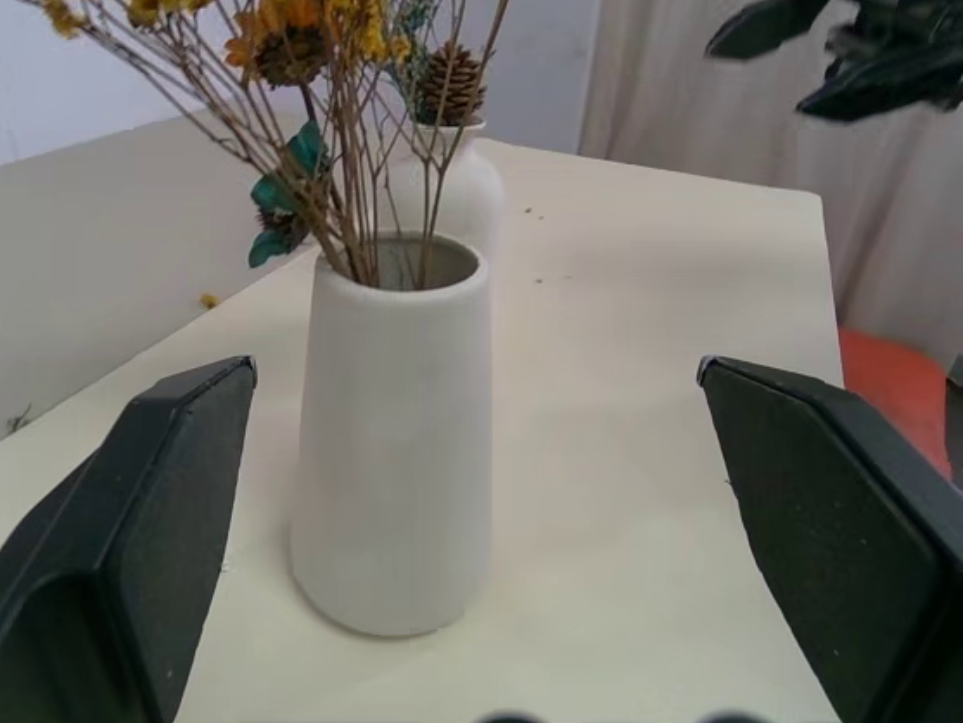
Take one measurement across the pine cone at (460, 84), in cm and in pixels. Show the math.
Physical size ≈ 3.6 cm
Edges: (420, 81), (485, 87)
Apparent size = √((485 - 420)² + (87 - 81)²) = 65 px
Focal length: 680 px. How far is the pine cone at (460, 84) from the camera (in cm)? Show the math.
Distance from the camera = focal length · physical size / apparent size = 680 · 3.6 / 65 = 37.7 cm
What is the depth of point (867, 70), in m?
0.290
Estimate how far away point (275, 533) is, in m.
0.292
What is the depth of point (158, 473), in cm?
6.8
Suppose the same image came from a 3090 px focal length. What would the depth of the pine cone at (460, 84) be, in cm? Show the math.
Distance from the camera = focal length · physical size / apparent size = 3090 · 3.6 / 65 = 171.1 cm
